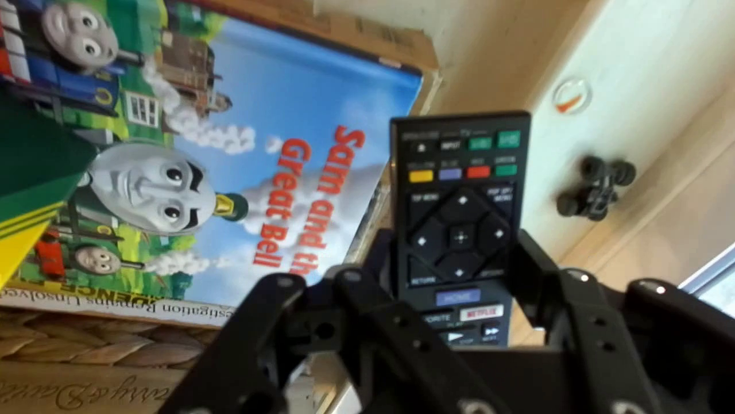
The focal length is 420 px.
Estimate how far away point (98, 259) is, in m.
0.266
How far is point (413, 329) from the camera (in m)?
0.093
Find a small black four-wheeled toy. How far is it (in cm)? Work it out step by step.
Location: (598, 187)
Edges: (577, 216), (614, 159)
Size in pixels = sqrt((614 - 577)**2 + (216 - 159)**2) = 68 px
Real size ~ 3.5 cm
Distance from the camera = focal length * real size / size in pixels = 420 * 3.5 / 68 = 21.6 cm
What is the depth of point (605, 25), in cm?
17.7
